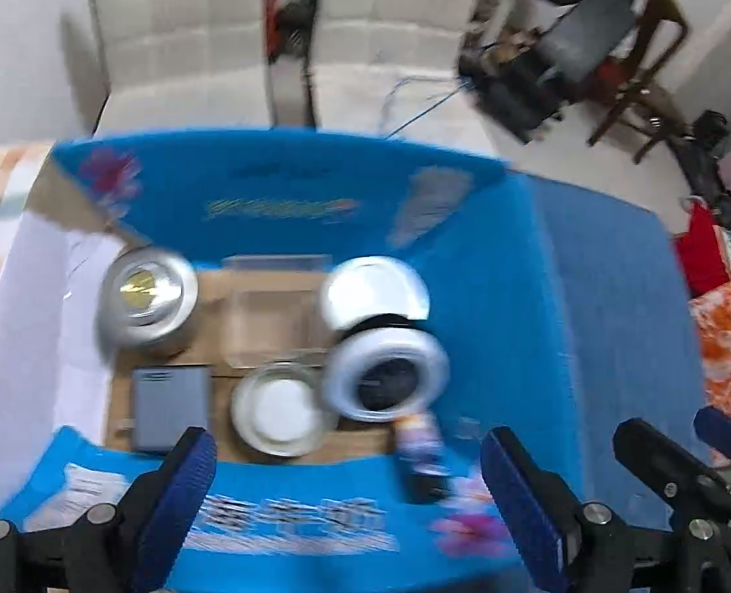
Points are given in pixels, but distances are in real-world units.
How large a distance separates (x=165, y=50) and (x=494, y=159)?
2.872 feet

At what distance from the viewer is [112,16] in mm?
600

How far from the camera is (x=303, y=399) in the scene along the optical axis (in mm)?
261

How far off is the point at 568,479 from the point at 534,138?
1.775m

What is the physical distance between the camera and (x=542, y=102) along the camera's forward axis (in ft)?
4.662

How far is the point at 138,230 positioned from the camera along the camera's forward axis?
0.911ft

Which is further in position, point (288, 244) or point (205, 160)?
point (288, 244)

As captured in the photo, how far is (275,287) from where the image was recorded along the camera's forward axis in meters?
0.311

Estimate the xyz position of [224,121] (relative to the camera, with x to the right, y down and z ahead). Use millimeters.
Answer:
(-295, -378, 763)

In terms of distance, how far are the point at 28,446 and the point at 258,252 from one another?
22.8 centimetres

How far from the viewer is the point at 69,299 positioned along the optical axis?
0.229 m

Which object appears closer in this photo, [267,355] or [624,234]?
[267,355]

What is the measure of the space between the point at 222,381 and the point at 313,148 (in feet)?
0.580

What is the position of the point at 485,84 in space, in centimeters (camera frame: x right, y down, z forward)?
(53.8, -95.0, 155.3)

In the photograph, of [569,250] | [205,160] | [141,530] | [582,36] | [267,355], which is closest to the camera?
[141,530]

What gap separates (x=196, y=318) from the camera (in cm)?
26.5

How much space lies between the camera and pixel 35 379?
18.8 centimetres

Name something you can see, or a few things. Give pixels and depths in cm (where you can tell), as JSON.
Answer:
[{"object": "clear container", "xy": [271, 307]}, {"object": "blue box", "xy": [507, 295], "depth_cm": 25.1}, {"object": "white-rimmed dark jar", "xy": [385, 376], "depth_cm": 25.3}, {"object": "silver tin", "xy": [146, 302], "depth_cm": 23.4}, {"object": "grey case", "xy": [169, 410], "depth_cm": 23.0}, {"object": "white jar", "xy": [376, 291], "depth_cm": 27.6}]
